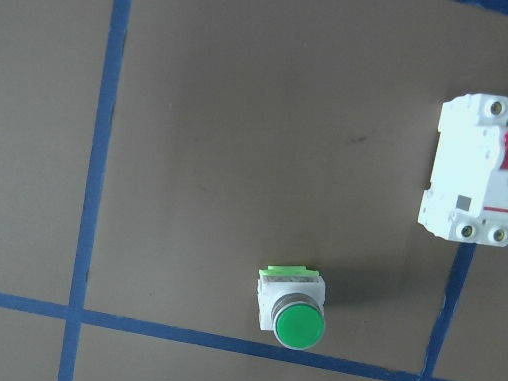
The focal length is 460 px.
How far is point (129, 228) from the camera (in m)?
0.297
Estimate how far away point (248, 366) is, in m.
0.317
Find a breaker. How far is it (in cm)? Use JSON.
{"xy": [483, 192], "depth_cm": 23.0}
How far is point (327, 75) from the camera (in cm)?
27.6
